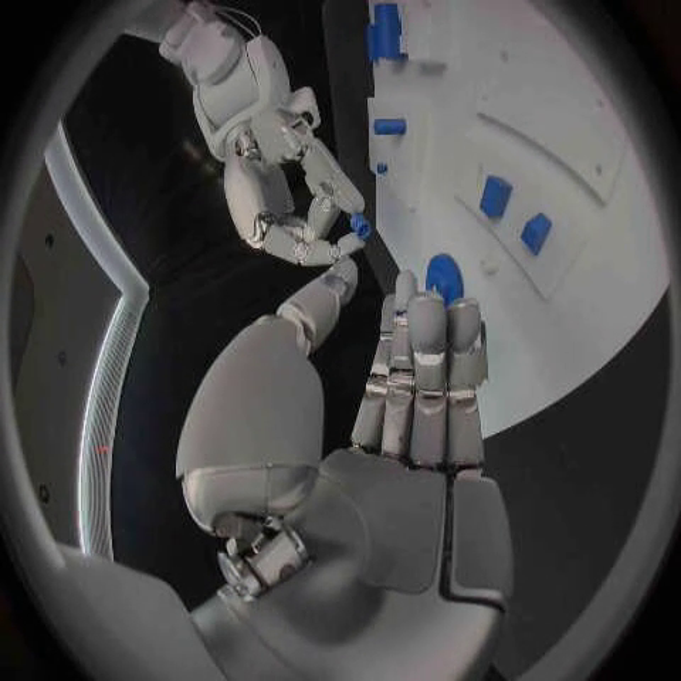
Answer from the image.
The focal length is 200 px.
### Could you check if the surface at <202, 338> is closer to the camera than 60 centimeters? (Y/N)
N

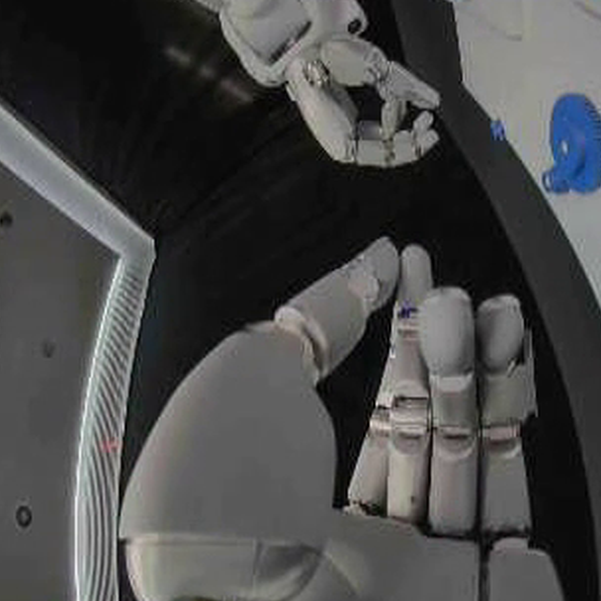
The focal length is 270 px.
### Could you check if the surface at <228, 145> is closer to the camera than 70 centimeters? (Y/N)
N

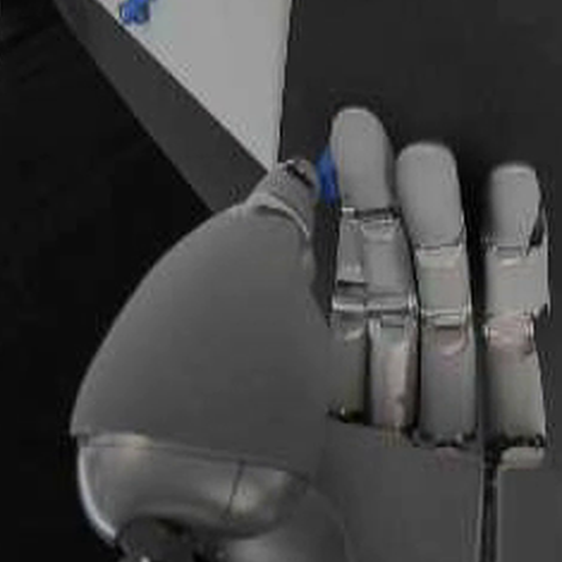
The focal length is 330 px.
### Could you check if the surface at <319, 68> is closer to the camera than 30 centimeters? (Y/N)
Y

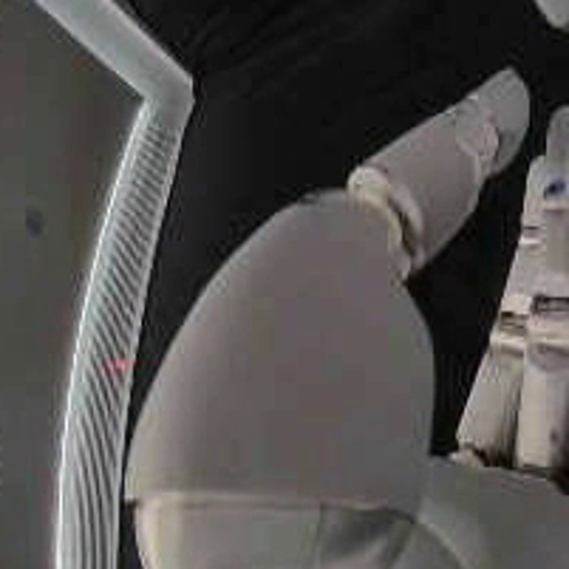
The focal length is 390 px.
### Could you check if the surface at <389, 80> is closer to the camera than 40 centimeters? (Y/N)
N

